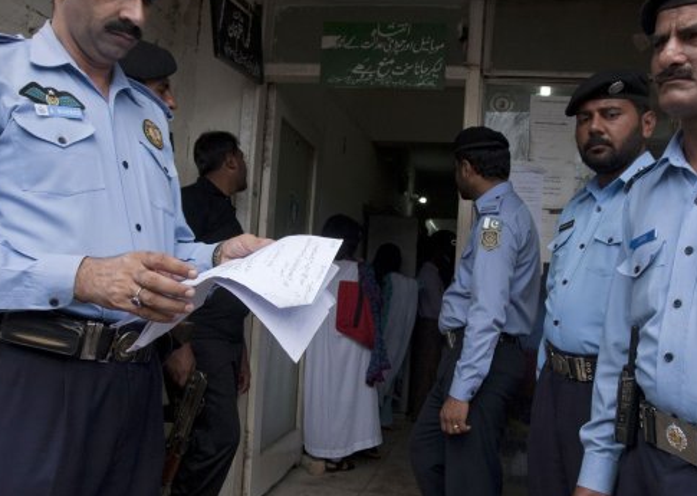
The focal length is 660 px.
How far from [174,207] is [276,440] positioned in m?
3.10

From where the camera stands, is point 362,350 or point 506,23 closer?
point 506,23

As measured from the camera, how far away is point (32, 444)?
1.36 metres

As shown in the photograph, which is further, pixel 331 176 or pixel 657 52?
pixel 331 176

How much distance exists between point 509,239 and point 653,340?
1.43 metres

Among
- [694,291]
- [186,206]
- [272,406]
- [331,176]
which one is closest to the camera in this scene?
[694,291]

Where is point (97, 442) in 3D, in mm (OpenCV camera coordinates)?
(-523, 412, 1465)

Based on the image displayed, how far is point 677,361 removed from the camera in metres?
1.27

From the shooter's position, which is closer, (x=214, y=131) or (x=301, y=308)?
(x=301, y=308)

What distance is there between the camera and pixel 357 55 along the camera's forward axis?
12.5ft

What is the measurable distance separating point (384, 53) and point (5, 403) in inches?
115

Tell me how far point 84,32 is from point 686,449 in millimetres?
1547

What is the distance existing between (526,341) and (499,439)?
1.88 feet

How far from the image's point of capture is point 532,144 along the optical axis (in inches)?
142

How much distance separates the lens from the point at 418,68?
372 centimetres

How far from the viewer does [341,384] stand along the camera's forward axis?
4.79m

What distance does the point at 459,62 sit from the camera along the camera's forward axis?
3.72 meters

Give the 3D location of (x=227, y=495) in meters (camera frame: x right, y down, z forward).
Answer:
(-0.65, 1.37, 3.72)

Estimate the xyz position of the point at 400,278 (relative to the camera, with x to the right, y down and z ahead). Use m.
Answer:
(0.46, 0.27, 5.77)

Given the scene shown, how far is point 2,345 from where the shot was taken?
54.8 inches

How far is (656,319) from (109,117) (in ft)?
4.34

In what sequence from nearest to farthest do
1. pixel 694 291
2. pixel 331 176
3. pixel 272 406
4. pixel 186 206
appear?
pixel 694 291 < pixel 186 206 < pixel 272 406 < pixel 331 176

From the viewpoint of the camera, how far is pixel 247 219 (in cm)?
385
